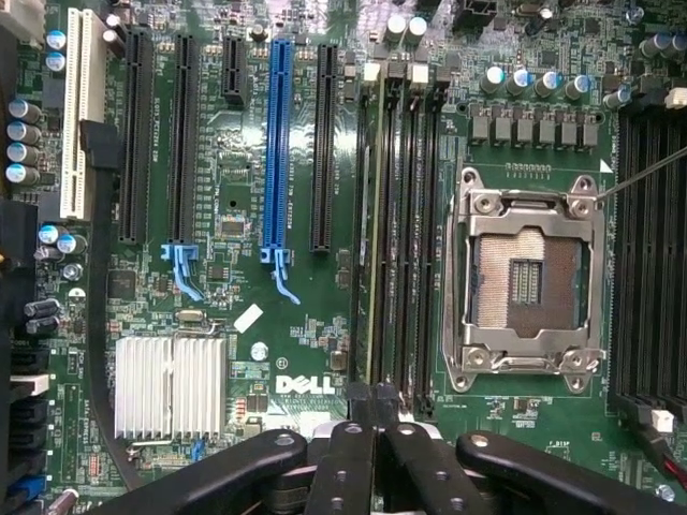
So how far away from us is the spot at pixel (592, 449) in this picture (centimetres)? Approximately 20.1 centimetres
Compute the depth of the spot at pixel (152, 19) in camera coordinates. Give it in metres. Approximately 0.186 metres
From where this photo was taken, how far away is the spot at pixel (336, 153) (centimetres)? Approximately 19.2 centimetres
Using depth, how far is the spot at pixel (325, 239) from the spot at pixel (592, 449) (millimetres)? Approximately 162 millimetres
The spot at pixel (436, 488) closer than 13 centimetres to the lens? Yes
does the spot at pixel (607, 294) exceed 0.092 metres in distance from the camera Yes
